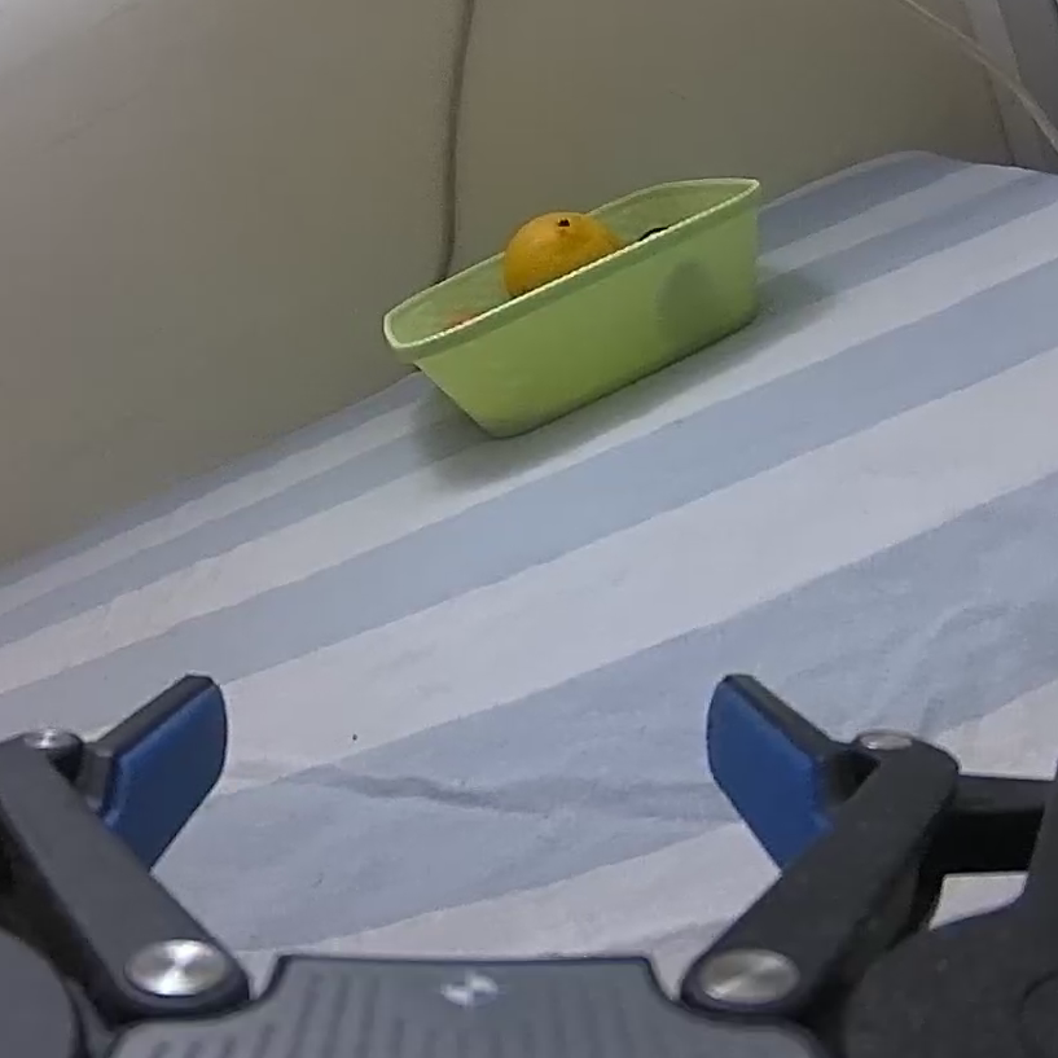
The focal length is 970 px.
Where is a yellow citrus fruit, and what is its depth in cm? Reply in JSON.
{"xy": [553, 242], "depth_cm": 47.2}
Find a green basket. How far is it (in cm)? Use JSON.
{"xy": [539, 354], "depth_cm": 38.6}
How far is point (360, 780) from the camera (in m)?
0.25
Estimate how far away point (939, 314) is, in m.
0.32
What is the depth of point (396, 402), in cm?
56.3
